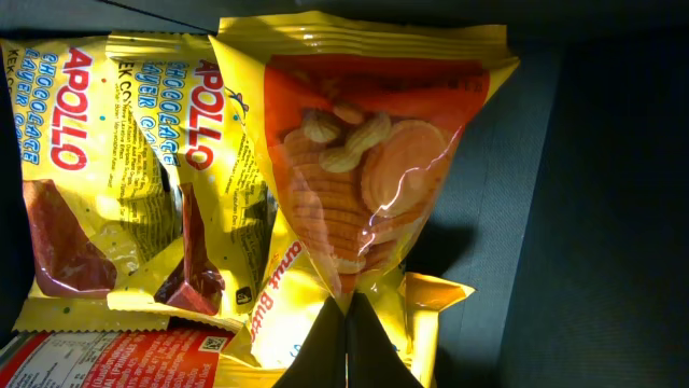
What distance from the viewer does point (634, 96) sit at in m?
0.086

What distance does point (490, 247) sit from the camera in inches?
5.53

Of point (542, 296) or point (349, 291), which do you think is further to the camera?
point (542, 296)

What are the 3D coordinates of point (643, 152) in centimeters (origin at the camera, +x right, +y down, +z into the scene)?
(7.2, -1.0, 8.3)

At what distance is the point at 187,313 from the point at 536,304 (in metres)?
0.126

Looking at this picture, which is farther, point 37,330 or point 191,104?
point 37,330

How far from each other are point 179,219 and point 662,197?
6.01 inches

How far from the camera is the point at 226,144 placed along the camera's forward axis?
0.344 ft

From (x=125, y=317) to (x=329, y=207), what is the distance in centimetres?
10.5

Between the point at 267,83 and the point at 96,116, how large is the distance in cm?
7.4

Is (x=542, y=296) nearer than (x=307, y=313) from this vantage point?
No

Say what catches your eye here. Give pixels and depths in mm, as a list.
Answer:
- dark container floor [614,217]: 91 mm
- yellow peanut-butter biscuit packet [366,141]: 72 mm

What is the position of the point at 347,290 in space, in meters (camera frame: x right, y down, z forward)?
(0.001, 0.023, 0.081)

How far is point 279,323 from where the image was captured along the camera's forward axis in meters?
0.097

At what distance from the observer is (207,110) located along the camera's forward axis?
101mm

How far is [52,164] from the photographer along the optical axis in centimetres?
10.6

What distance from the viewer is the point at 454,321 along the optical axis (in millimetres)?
153

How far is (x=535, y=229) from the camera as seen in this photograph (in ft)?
0.431
